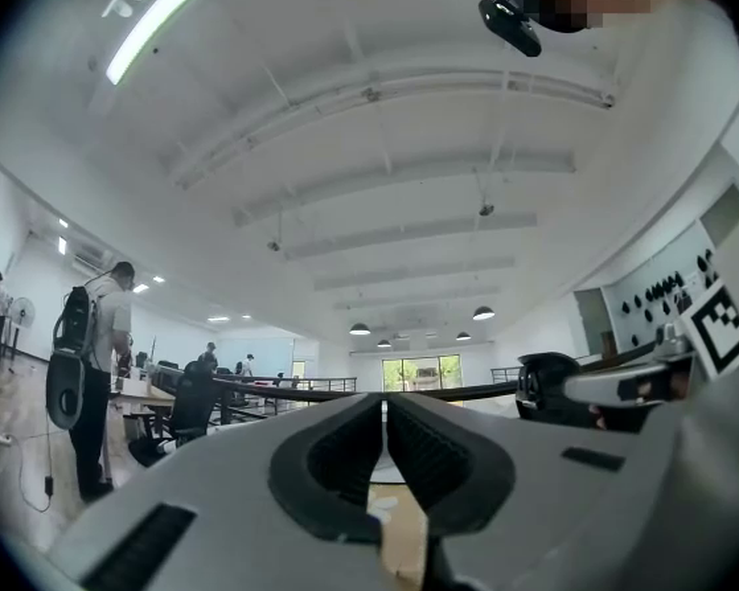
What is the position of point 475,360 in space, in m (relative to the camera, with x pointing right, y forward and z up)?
(3.713, 6.315, -2.323)

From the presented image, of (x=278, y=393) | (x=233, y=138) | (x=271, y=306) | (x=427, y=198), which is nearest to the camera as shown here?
(x=278, y=393)

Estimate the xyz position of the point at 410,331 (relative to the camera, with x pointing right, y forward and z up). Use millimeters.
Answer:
(1435, 6826, -1264)

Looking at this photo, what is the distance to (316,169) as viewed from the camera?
8.010 feet

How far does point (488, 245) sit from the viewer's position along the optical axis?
155.13 inches

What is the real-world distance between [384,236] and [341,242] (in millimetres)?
900

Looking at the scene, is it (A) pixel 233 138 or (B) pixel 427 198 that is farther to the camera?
(B) pixel 427 198

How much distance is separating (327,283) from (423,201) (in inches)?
134.79

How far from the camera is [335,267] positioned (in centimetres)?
494.9

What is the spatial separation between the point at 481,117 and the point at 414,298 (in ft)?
16.030

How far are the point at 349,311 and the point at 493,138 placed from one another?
5.822 m

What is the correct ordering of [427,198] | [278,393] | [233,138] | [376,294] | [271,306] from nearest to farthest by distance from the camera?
[278,393] → [233,138] → [427,198] → [271,306] → [376,294]

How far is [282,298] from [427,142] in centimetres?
419.3

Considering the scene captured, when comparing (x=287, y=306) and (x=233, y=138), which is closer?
(x=233, y=138)

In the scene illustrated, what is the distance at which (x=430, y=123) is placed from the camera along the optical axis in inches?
70.79

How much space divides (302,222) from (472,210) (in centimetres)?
305.3

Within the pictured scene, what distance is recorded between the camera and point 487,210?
6.857 ft

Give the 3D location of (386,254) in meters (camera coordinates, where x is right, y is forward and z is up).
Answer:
(0.389, 4.442, 0.937)

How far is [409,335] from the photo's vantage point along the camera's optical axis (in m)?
6.798

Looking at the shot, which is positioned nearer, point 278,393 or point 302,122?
point 278,393

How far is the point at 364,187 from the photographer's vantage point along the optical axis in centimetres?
258.9

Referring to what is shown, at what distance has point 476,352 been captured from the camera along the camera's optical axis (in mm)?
6405

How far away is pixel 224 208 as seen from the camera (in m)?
2.844
